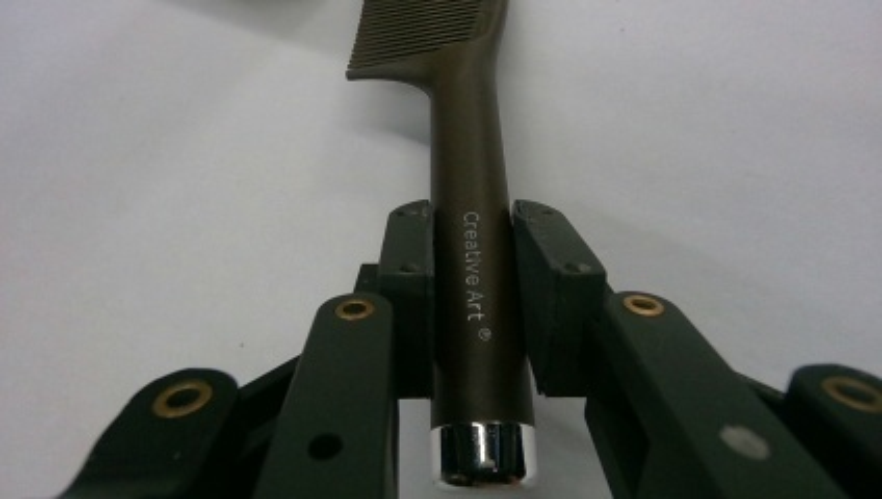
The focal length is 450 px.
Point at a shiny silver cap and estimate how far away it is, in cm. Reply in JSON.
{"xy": [481, 452], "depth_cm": 7.1}
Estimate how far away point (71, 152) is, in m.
0.188
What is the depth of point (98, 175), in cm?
17.9
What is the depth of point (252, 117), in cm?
17.5
